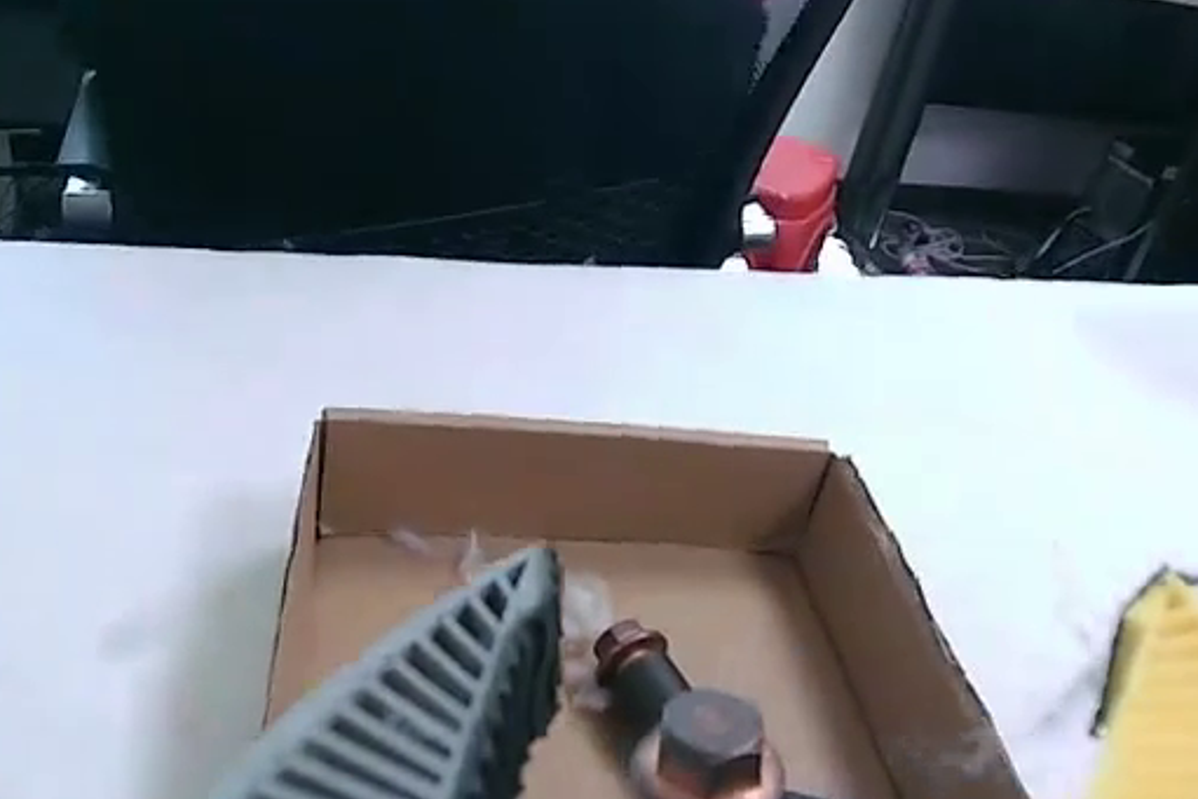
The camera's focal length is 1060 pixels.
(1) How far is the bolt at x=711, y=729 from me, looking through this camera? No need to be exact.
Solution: Approx. 0.14 meters.
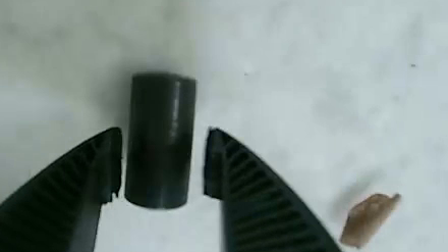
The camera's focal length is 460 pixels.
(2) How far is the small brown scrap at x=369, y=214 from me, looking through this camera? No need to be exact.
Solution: Approx. 0.15 meters.
